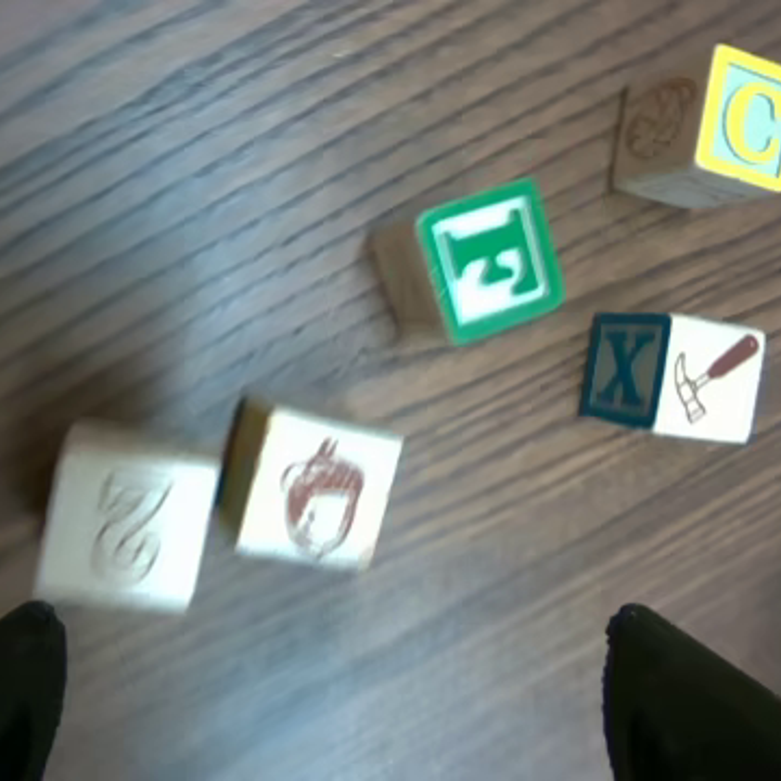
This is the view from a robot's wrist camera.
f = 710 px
If an outpainting tool extended the scene outward past the pale block near column 133, row 484, away from the ladybird block near column 311, row 465, which border would grow, right or left?
left
Splitting the image down the middle and listing items per half, on which half's list, left or right, does the animal block near column 710, row 116 not appear?
left
Someone named the side of the ladybird block near column 311, row 465 that the pale block near column 133, row 484 is on and got it right. Which side did they name, right or left?
left
Compared with panning left, does panning the camera right carry less or more chance of the animal block near column 710, row 116 blocking the middle of the view?
more
